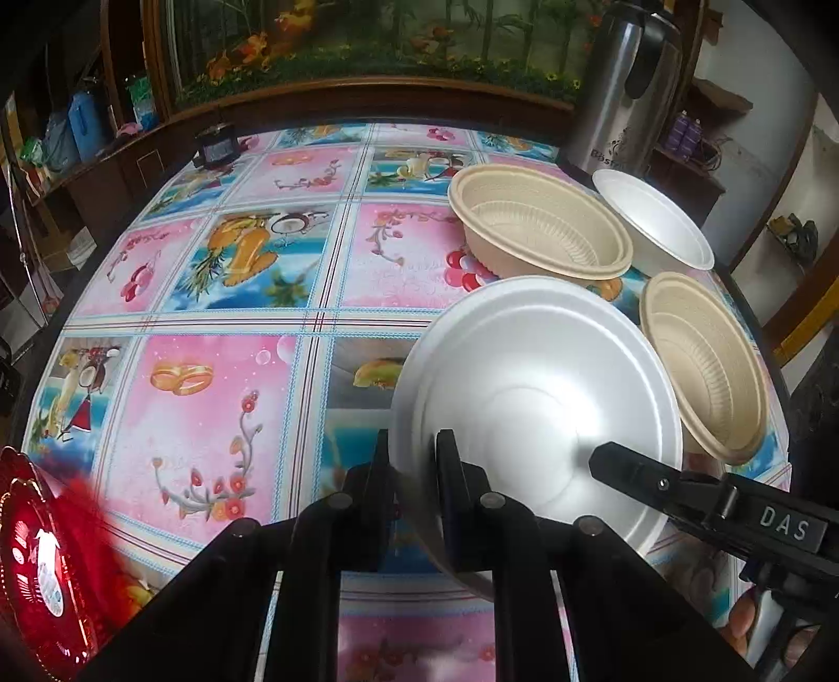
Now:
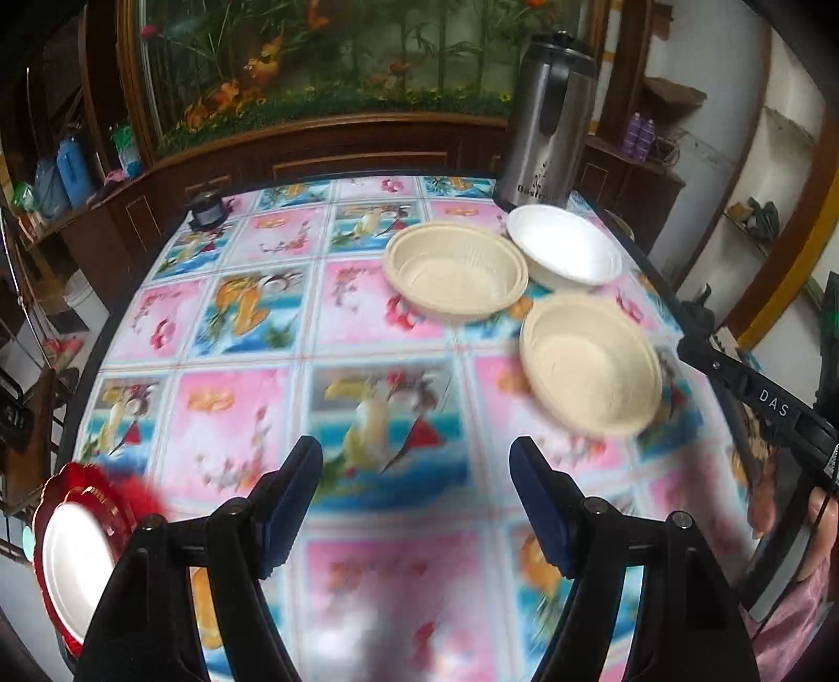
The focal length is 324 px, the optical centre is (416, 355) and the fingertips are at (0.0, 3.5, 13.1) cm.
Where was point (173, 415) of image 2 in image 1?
[130, 392]
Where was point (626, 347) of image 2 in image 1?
[728, 347]
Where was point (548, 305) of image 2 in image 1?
[663, 282]
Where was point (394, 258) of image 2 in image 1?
[462, 195]
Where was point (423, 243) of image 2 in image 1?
[496, 187]
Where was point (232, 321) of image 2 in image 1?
[226, 267]
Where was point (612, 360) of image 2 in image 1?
[712, 362]
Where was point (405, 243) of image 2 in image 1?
[475, 182]
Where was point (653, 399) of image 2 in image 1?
[759, 412]
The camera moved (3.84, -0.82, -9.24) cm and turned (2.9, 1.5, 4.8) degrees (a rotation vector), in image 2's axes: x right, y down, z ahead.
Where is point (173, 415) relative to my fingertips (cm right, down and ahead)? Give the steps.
In image 1: (130, 392)
Lens distortion: too large to triangulate
Depth ≈ 23.3 cm
Right of the camera ≈ -22.4 cm
Down from the camera ≈ 5.5 cm
From the fingertips = (right, down, depth) - fingertips = (-22.4, 5.5, 23.3) - (0.0, 3.5, 13.1) = (-22.4, 2.0, 10.2) cm
Would closing now pinch that exact spot? no
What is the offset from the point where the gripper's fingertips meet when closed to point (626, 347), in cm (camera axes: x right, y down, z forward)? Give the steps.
In image 1: (728, 347)
Lens distortion: too large to triangulate
Depth ≈ 26.3 cm
Right of the camera ≈ 20.1 cm
Down from the camera ≈ -0.8 cm
From the fingertips = (right, down, depth) - fingertips = (20.1, -0.8, 26.3) - (0.0, 3.5, 13.1) = (20.1, -4.3, 13.2) cm
Would closing now pinch that exact spot? no
